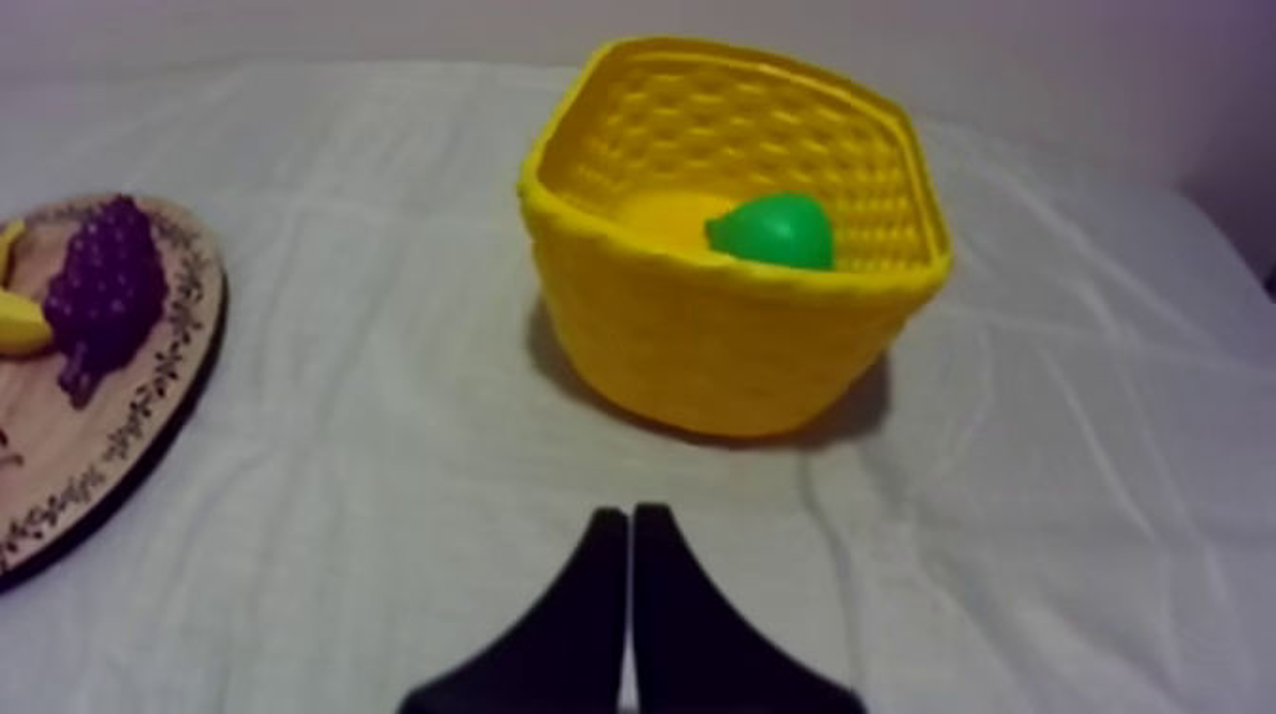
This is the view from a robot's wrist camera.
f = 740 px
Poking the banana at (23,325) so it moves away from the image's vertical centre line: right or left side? right
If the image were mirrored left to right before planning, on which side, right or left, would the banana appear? right
